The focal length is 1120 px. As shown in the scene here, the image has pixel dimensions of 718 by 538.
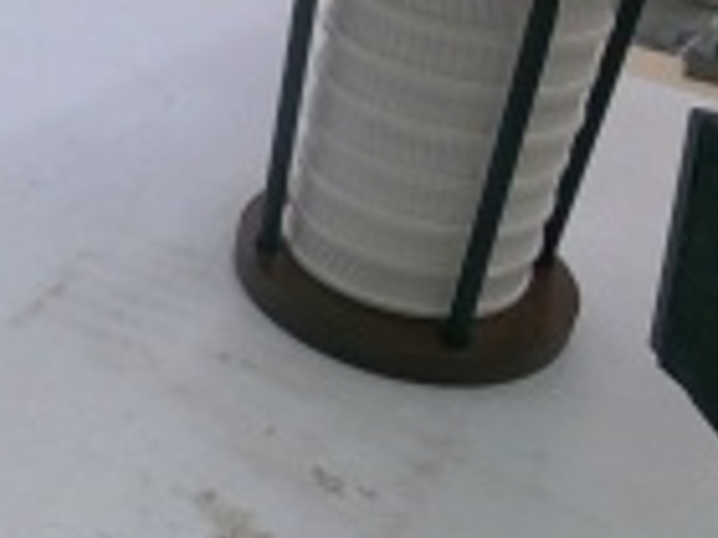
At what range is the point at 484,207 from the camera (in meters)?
0.305

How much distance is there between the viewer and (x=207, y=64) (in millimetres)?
499

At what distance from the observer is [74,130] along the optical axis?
1.360 feet

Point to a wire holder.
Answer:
(412,289)

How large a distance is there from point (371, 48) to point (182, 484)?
0.125m

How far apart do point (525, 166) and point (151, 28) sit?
27.4cm

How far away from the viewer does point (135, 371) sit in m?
0.301

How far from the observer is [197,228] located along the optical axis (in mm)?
371

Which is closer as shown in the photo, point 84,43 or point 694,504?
point 694,504

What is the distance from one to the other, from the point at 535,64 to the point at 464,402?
3.82 inches

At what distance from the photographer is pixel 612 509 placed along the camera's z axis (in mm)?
300

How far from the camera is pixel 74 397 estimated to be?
0.285 metres

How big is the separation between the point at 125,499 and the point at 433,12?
14.3 cm

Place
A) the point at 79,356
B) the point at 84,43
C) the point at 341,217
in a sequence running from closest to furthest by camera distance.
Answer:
1. the point at 79,356
2. the point at 341,217
3. the point at 84,43

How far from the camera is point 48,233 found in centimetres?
34.9

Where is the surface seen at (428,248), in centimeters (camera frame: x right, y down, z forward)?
(1.8, -0.6, 32.1)

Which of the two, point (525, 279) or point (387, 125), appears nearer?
point (387, 125)

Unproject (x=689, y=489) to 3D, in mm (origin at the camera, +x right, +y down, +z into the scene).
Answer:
(82, 55, 314)
